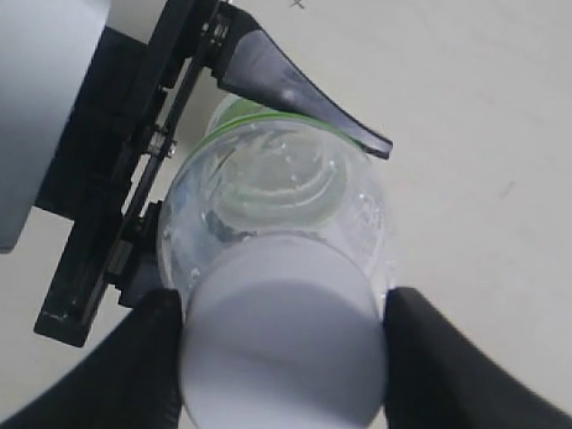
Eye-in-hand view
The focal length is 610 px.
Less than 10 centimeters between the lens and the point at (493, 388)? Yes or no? Yes.
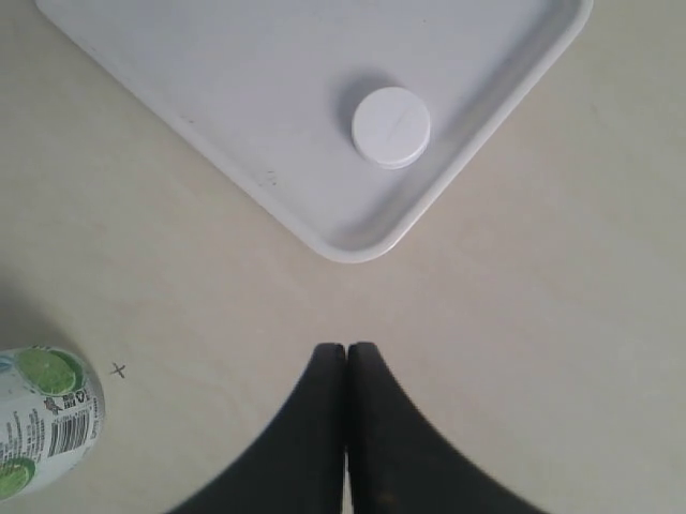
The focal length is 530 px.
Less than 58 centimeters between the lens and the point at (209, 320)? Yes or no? Yes.
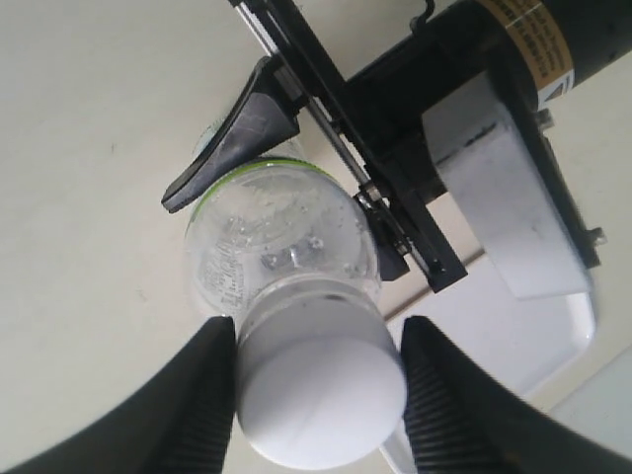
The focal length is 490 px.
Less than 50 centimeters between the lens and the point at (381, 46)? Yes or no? Yes.
